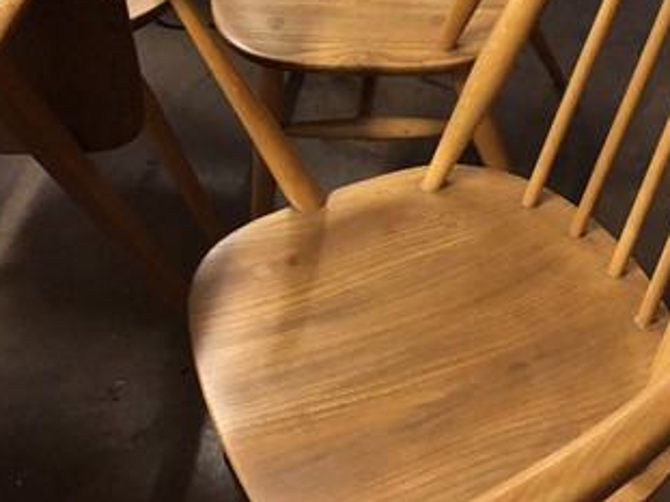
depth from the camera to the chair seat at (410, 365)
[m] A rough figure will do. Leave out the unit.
1.4

